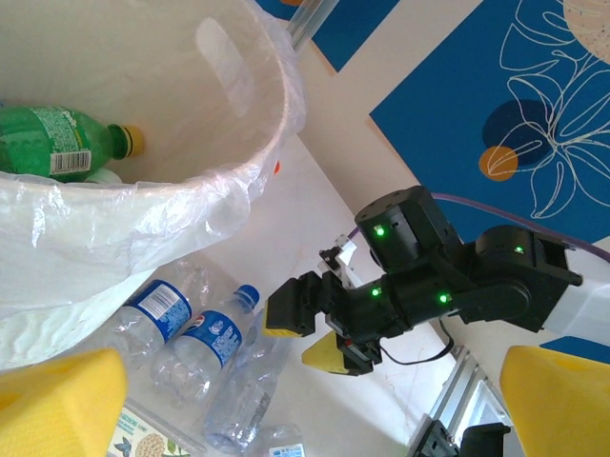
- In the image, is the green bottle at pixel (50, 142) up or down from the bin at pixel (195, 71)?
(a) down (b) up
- (a) down
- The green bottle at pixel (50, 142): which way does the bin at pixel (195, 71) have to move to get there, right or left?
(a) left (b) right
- (a) left
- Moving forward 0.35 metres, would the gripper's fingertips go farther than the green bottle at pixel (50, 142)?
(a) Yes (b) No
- (a) Yes
